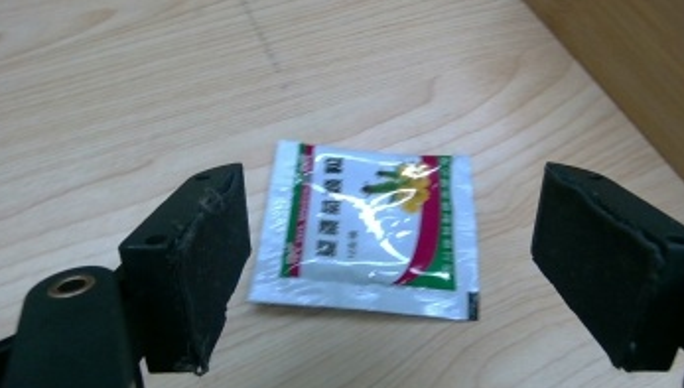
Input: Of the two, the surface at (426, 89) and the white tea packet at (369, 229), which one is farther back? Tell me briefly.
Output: The surface at (426, 89) is farther.
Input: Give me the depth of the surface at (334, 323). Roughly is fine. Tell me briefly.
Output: The surface at (334, 323) sits about 15cm away.
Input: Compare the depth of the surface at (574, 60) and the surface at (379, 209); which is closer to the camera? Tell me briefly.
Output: Pretty sure it's the surface at (379, 209).
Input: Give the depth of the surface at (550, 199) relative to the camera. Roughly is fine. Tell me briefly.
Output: 9cm.
